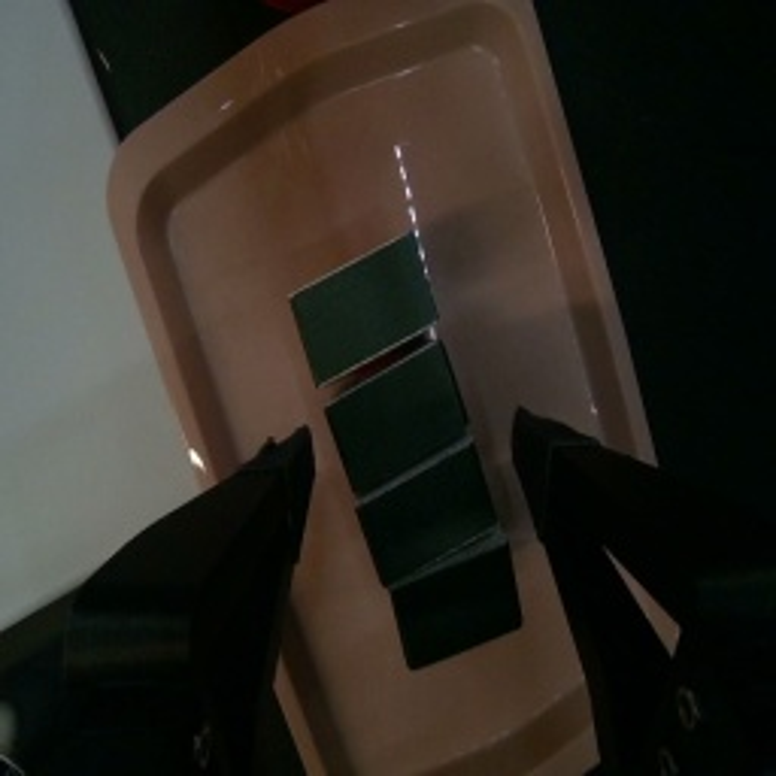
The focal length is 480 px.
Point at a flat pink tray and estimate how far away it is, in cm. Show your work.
Pixel: (513, 186)
Endpoints: (192, 462), (627, 339)
Span in pixels = sqrt((627 - 192)^2 + (462 - 339)^2) = 452 px
Physical span ≈ 15.8 cm
Depth = focal length * physical span / span in pixels = 480 * 15.8 / 452 = 16.8 cm
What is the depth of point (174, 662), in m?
0.070
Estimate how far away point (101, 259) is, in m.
0.168
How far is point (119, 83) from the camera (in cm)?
16.5
